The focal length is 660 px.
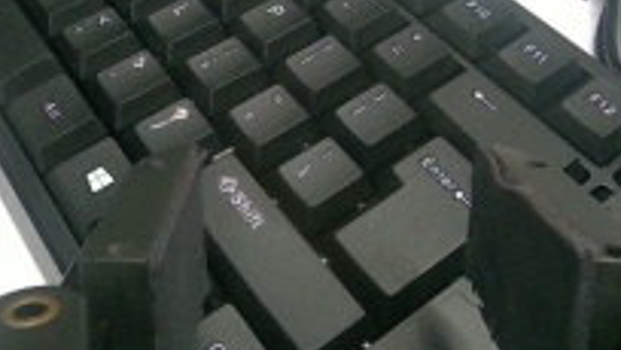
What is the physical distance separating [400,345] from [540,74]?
0.071m

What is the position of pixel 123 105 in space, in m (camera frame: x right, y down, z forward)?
(-0.043, -0.016, 0.148)

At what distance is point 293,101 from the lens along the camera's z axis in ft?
0.487

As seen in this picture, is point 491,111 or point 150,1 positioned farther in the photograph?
point 150,1

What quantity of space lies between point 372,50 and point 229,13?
3.8cm

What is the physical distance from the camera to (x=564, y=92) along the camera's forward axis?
0.504 feet

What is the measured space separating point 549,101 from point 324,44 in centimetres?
5.3

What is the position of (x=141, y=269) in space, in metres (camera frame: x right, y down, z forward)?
(-0.018, 0.010, 0.070)

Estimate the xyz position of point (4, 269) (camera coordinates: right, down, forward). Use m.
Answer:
(-0.069, 0.021, 0.146)

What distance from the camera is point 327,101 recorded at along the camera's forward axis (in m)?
0.151

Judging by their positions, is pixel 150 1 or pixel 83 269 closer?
pixel 83 269

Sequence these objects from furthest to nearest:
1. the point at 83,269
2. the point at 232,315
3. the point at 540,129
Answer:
1. the point at 540,129
2. the point at 232,315
3. the point at 83,269

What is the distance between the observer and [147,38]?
0.539 feet

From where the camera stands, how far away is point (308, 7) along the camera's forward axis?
6.64 inches

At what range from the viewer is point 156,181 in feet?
0.285

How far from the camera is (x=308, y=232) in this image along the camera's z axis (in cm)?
13.5

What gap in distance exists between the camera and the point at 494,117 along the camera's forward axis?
14.6cm

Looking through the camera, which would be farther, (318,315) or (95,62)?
(95,62)

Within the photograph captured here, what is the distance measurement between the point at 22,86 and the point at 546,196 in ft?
0.408

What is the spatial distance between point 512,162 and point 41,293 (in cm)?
6.2

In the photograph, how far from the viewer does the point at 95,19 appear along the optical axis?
163 millimetres

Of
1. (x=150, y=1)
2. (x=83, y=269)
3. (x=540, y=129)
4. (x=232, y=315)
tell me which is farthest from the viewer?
(x=150, y=1)

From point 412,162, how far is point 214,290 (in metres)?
0.048
